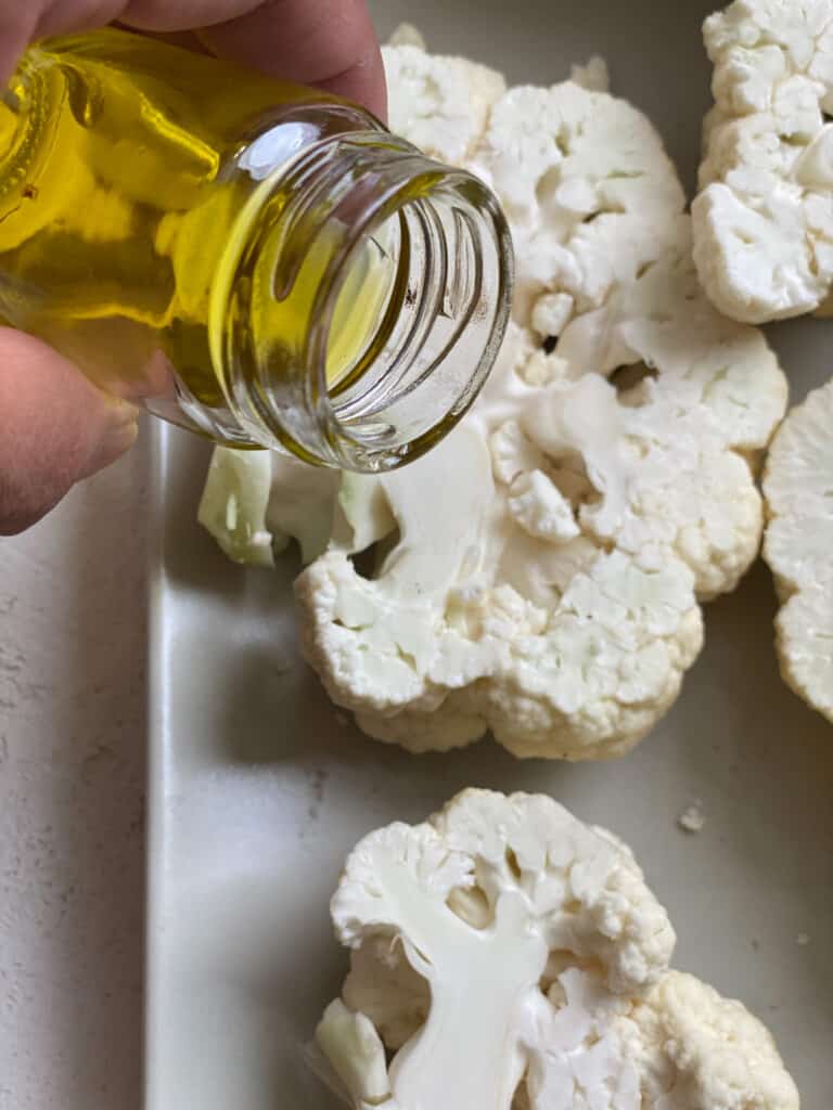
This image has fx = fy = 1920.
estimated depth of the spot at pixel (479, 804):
0.33 meters.
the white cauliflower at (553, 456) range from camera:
0.35 meters.
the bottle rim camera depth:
0.29 meters.
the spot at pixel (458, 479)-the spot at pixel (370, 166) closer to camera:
The spot at pixel (370, 166).
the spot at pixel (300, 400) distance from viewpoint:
0.26 meters.
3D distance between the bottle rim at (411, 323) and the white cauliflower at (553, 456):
0.07 meters.
